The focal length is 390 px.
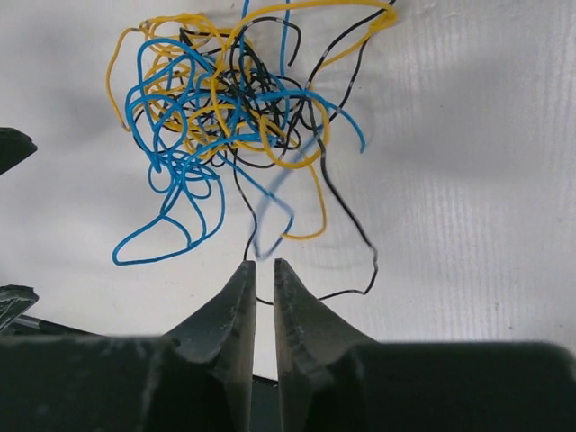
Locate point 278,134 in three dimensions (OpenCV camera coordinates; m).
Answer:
(-0.005, -0.044, 0.213)

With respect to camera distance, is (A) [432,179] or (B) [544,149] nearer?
(B) [544,149]

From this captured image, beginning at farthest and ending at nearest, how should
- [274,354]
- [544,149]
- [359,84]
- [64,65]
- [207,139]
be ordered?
[64,65] → [207,139] → [359,84] → [544,149] → [274,354]

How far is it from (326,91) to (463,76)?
63 millimetres

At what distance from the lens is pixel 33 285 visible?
1.462 ft

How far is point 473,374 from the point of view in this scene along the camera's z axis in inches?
1.25

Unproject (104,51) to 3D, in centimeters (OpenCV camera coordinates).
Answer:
(-12.4, -11.1, 25.7)

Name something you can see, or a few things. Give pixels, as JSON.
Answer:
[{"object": "cables", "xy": [228, 108]}]

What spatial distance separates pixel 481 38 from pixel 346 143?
2.89 inches

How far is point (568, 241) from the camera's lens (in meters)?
0.18

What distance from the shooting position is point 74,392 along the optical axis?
0.03m

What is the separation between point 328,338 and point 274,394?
309mm

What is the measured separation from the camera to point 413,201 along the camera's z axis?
0.661ft

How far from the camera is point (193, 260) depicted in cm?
29.5

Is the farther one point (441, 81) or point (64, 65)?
point (64, 65)

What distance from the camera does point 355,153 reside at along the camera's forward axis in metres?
0.21

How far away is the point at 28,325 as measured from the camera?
19.50 inches

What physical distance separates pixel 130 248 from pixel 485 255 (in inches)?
10.55
